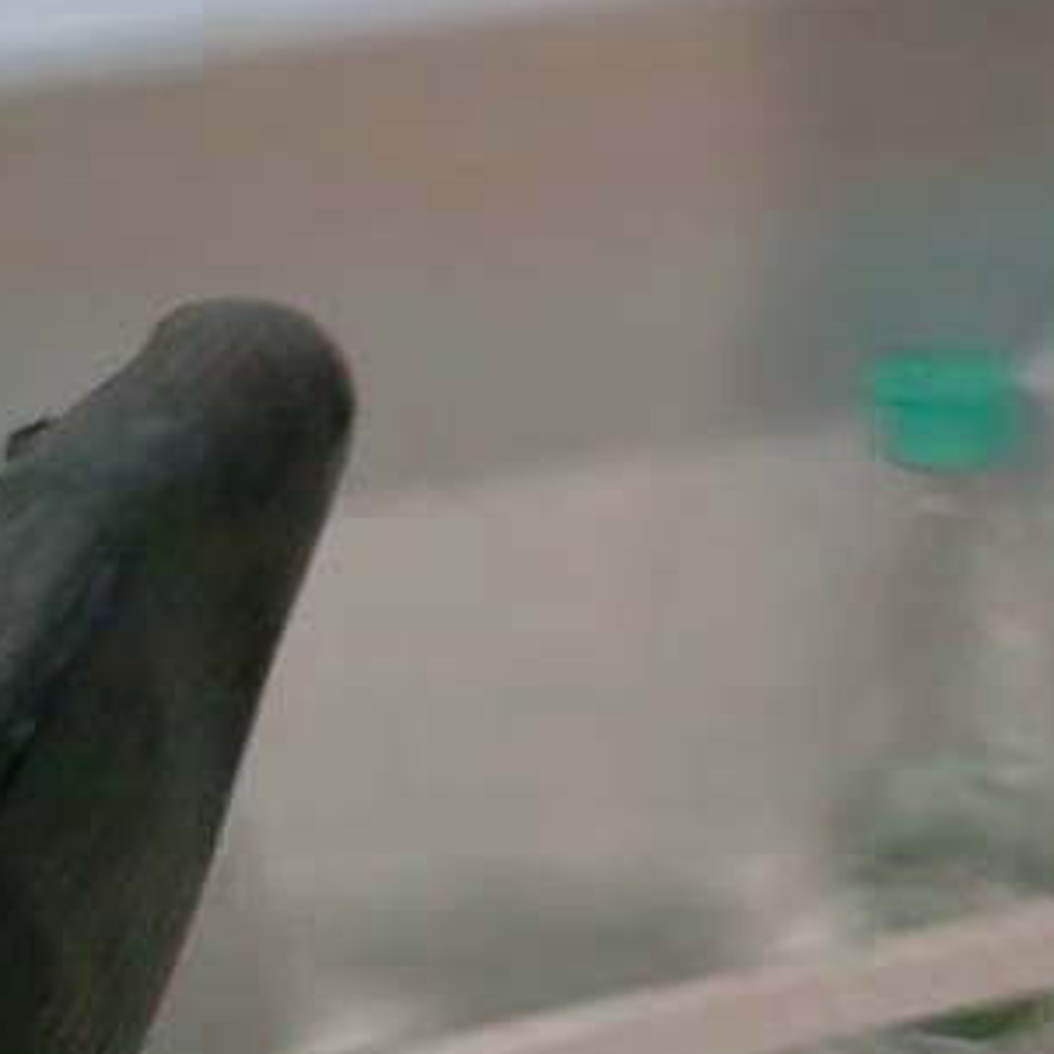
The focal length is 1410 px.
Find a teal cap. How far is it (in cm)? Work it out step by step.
Position in the image: (943, 404)
Opposite edges: (877, 411), (1020, 411)
Apparent size = 1020 - 877 = 143 px
Real size ≈ 2.7 cm
Depth = focal length · real size / apparent size = 1410 · 2.7 / 143 = 26.6 cm
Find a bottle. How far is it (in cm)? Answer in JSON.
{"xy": [968, 803], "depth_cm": 30.2}
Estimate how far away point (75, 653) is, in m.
0.062
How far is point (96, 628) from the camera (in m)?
0.063
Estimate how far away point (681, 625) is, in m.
0.306
